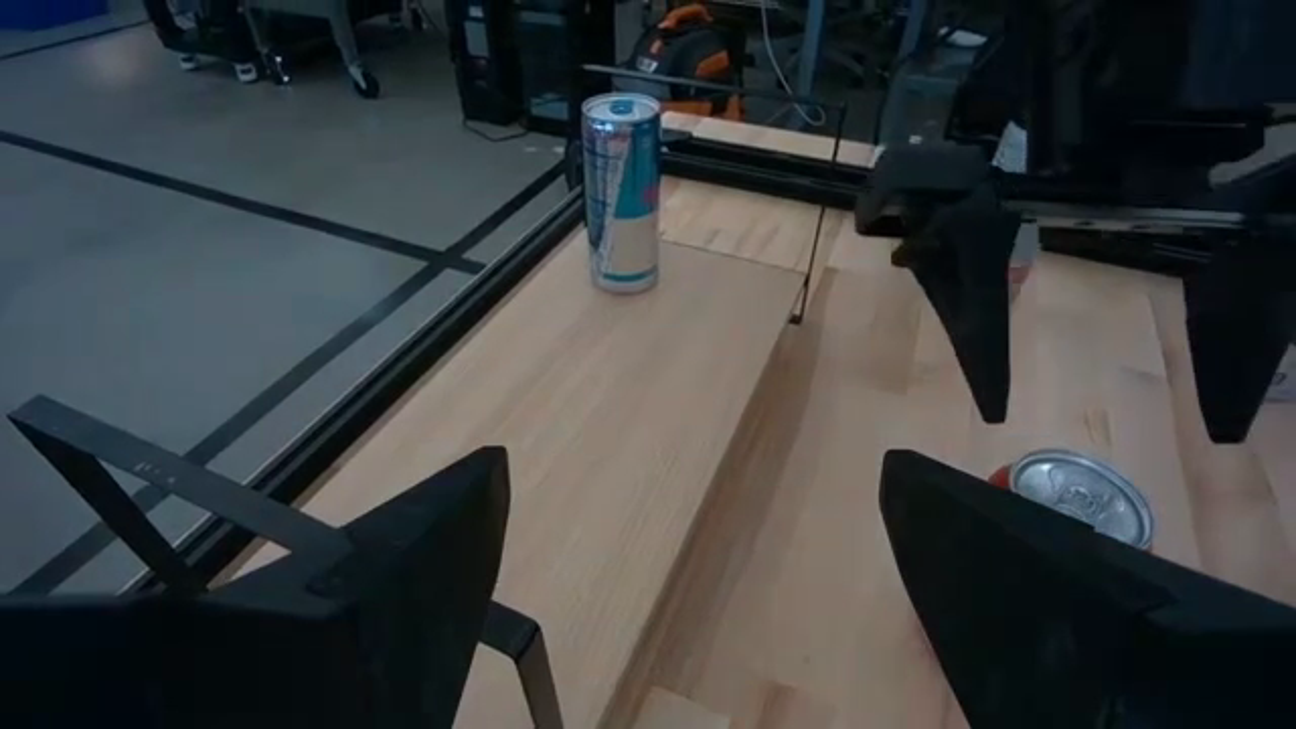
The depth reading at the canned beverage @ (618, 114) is 433 millimetres.
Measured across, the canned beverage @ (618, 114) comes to 50 millimetres.
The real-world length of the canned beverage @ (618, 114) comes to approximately 140 millimetres.
